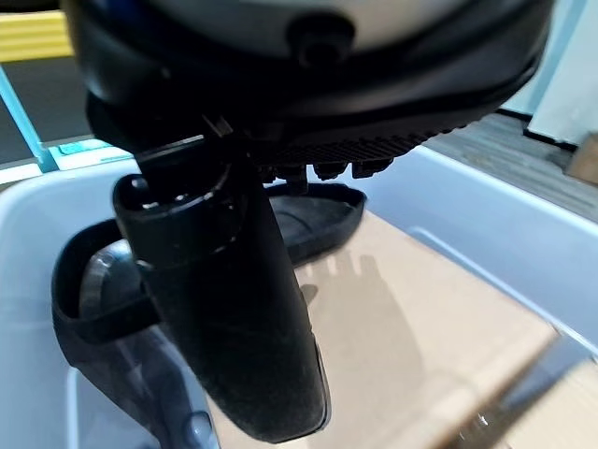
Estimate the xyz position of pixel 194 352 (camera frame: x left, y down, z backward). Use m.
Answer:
(0.022, 0.026, -0.061)

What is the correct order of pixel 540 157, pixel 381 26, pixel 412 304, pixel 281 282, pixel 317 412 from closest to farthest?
pixel 381 26 → pixel 281 282 → pixel 317 412 → pixel 412 304 → pixel 540 157

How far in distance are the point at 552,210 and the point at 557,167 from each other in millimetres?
1429

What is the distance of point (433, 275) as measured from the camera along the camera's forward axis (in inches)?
9.73

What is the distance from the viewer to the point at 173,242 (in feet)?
0.16

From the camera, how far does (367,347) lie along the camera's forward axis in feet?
0.65

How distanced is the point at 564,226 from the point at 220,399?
0.26 m

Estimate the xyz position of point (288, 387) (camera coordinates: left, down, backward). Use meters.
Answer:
(0.002, 0.039, -0.071)

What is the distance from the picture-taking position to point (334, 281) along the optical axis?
248mm

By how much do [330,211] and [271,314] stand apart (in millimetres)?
248

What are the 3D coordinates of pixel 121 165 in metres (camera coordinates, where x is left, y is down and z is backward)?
(0.160, -0.061, -0.261)

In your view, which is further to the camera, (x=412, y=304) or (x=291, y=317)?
(x=412, y=304)

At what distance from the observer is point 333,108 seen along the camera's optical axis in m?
0.05

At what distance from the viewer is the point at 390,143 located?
0.07 meters

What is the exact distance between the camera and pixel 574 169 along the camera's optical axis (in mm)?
1166

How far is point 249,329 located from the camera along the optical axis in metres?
0.06

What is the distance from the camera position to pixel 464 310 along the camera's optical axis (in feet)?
0.72

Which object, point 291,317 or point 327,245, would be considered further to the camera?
point 327,245

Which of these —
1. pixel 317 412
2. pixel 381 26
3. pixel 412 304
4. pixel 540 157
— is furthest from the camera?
pixel 540 157

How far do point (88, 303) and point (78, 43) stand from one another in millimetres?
273

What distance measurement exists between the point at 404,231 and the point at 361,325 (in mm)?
144

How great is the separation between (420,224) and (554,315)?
0.427ft
